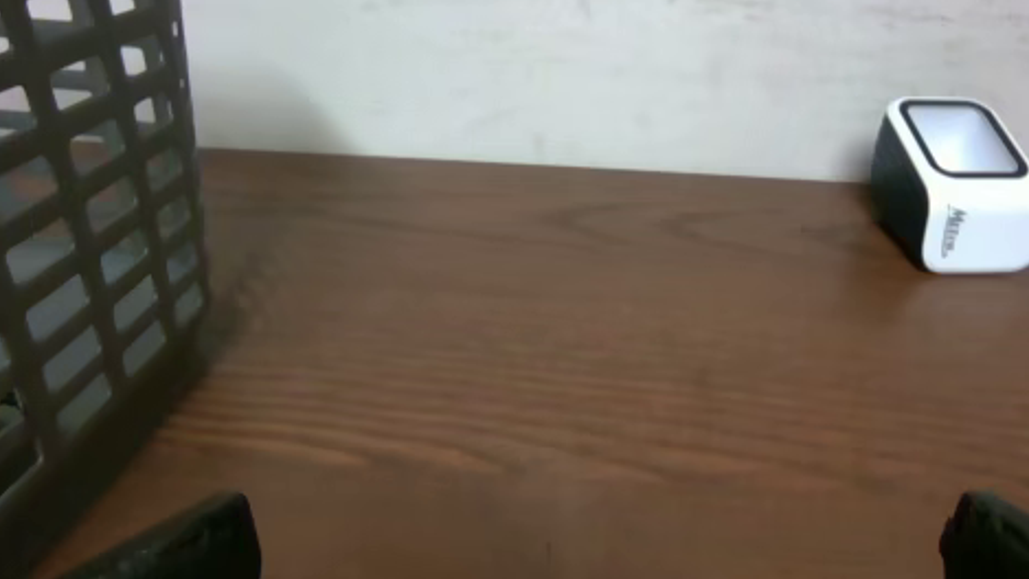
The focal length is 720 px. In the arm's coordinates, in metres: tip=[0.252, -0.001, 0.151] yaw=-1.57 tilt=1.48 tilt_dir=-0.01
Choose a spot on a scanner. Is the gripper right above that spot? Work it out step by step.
Scanner: at (962, 213)
Going straight down, the gripper lands: below the picture
Offset right in the picture ~ 0.246 m
Offset up in the picture ~ 0.353 m
Picture right, in the arm's axes = (cos(yaw), sin(yaw)) = (cos(-1.57), sin(-1.57)) = (0.001, -1.000)
Picture up, in the arm's axes = (-sin(yaw), cos(yaw)) = (1.000, 0.001)
Move = offset right * picture right + offset up * picture up = 0.246 * (0.001, -1.000) + 0.353 * (1.000, 0.001) = (0.353, -0.246) m
Target = tip + move = (0.252, -0.001) + (0.353, -0.246) = (0.605, -0.247) m
Length of the move = sqrt(0.353**2 + (-0.246)**2) = 0.430 m
Lined up (within 0.02 m)? 0.430 >= 0.02, so no
